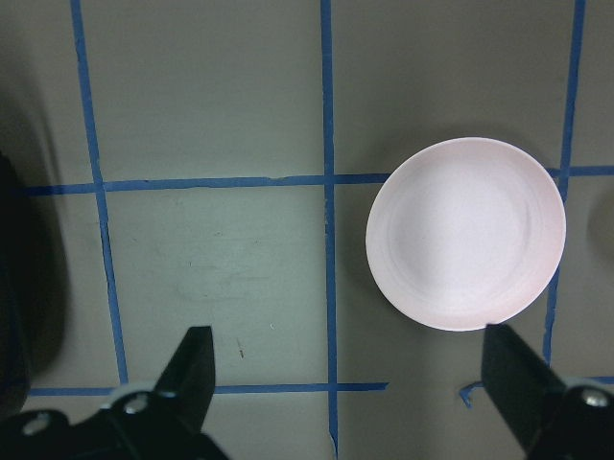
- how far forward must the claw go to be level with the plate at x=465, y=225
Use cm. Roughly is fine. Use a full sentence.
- The along-axis distance from the fingertips to the plate works out to 31 cm.
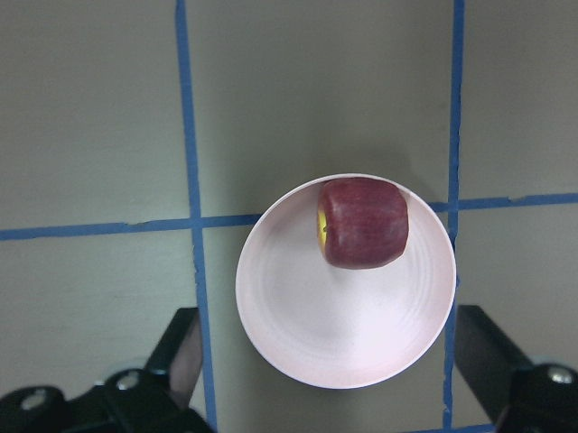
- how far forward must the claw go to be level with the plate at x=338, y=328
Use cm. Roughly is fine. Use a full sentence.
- The along-axis distance from the fingertips to the plate works out to 23 cm.
